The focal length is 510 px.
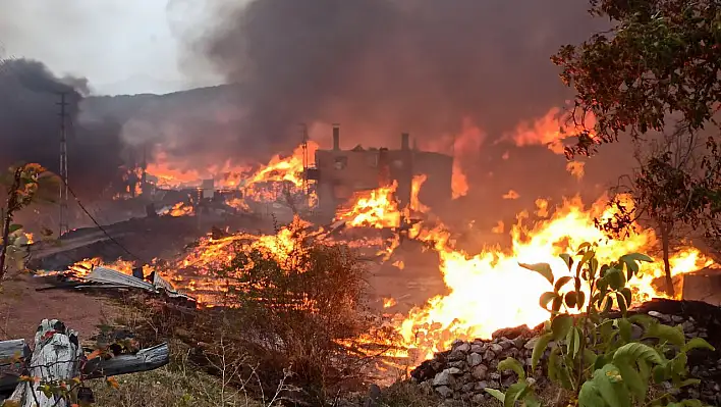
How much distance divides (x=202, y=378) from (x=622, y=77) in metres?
7.39

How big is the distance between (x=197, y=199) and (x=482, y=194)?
23887 millimetres

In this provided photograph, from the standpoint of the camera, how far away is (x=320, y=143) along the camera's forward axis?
42.8 m

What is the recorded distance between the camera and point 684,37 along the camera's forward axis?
3.91 meters

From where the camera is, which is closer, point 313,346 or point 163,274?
point 313,346

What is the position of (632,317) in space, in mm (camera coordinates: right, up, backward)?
(773, -323, -1458)

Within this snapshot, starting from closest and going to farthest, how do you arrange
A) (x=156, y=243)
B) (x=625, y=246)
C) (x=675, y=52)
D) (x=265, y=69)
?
(x=675, y=52), (x=625, y=246), (x=156, y=243), (x=265, y=69)

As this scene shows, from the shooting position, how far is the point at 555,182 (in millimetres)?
33500

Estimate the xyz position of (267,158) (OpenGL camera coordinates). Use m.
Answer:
(-8.39, 4.04, -46.31)

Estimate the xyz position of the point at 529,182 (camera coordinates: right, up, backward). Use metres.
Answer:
(11.57, 1.47, -35.28)

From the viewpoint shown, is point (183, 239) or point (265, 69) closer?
point (183, 239)

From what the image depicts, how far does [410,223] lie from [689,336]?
72.8ft

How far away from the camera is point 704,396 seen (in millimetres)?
9047

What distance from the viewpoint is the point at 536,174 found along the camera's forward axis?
35.1 m

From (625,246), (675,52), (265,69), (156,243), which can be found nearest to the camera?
(675,52)

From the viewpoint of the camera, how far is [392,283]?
81.3ft

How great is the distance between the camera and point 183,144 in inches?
2069

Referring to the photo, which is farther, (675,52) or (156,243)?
(156,243)

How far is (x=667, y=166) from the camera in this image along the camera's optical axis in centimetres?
475

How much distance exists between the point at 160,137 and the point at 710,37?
54.3m

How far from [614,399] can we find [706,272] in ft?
59.3

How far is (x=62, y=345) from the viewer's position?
402 centimetres

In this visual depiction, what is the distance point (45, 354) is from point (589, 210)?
21786 mm
